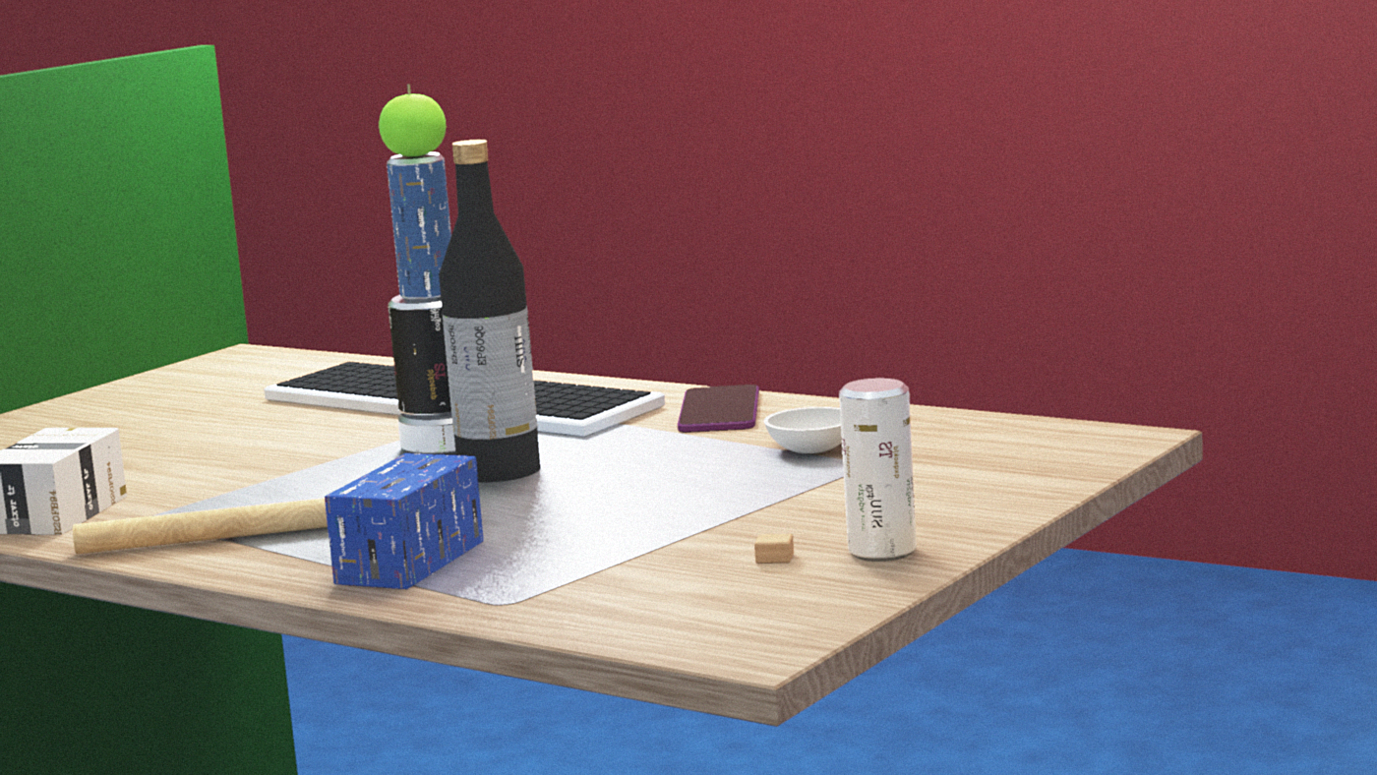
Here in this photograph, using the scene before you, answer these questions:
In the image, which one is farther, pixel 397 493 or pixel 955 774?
pixel 955 774

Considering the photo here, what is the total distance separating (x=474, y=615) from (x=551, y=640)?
9.2cm

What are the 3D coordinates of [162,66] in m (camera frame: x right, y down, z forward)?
(-0.598, -0.365, 2.673)

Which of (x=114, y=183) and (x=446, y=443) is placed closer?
(x=446, y=443)

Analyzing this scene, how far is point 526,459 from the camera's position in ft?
6.938

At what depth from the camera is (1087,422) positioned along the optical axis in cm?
217.0

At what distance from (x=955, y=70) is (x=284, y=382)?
6.840 feet

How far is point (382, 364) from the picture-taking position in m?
2.637

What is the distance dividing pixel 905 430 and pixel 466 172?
507mm

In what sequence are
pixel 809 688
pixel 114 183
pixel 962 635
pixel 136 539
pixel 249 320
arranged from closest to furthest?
pixel 809 688
pixel 136 539
pixel 114 183
pixel 962 635
pixel 249 320

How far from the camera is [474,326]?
207.5 cm

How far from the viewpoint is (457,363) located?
6.862 ft

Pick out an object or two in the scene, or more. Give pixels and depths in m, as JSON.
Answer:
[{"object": "box", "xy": [59, 480], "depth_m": 2.035}, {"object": "block", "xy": [774, 548], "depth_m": 1.815}]

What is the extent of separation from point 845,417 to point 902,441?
0.047 m

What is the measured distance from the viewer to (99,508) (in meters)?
2.101

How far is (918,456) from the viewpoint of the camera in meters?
2.094

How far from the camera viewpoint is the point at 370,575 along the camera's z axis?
71.84 inches

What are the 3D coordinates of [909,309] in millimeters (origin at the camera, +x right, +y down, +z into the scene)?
(418, -148, 4445)
